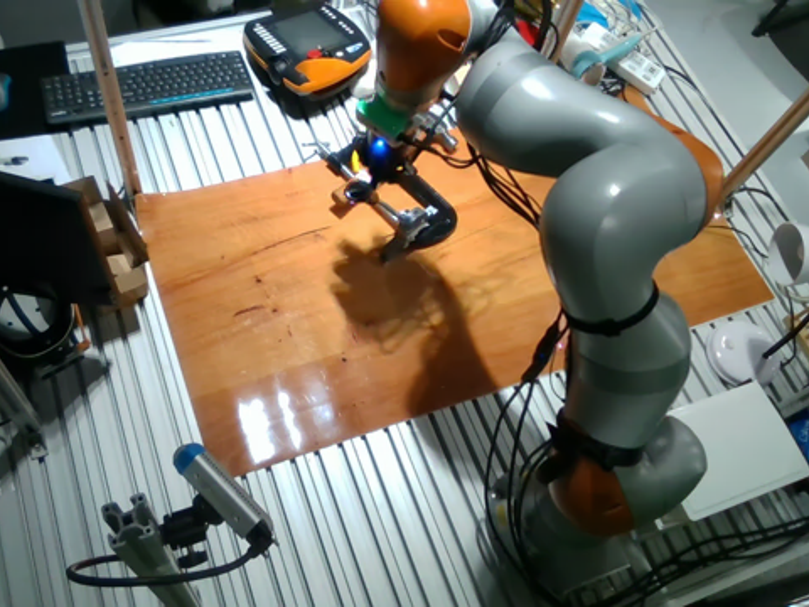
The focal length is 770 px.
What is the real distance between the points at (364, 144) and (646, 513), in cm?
73.0
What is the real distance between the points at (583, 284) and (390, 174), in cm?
58.9
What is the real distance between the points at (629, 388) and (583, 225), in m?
0.227
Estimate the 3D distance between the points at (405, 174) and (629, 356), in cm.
55.7
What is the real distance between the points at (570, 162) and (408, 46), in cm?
26.8
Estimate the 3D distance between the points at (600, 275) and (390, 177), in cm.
59.9
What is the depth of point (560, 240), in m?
0.799
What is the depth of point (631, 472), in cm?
92.6
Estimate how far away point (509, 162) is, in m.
0.920
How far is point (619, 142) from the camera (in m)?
0.838
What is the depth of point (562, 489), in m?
0.966
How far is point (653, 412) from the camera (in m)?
0.899
